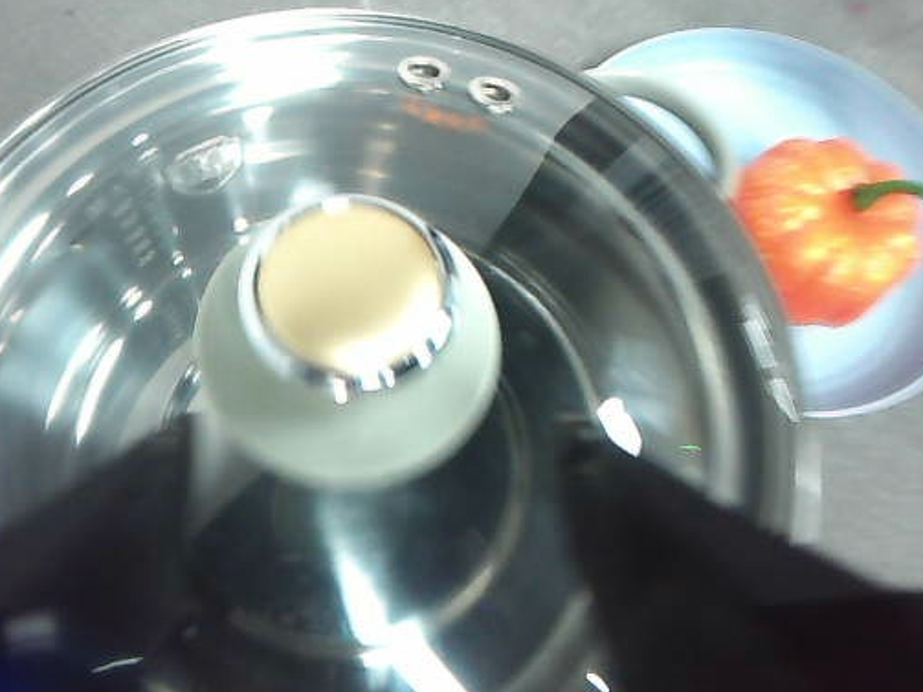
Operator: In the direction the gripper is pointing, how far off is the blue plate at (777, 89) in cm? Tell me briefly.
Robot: Approx. 33.4 centimetres.
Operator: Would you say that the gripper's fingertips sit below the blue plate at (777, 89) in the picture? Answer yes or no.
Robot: Yes.
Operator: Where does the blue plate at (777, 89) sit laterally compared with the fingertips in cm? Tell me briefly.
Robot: From here, 21.2 centimetres to the right.
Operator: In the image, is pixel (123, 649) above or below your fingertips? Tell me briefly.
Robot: Pixel (123, 649) appears below the fingertips in the image.
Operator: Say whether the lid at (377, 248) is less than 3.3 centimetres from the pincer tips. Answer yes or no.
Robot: no
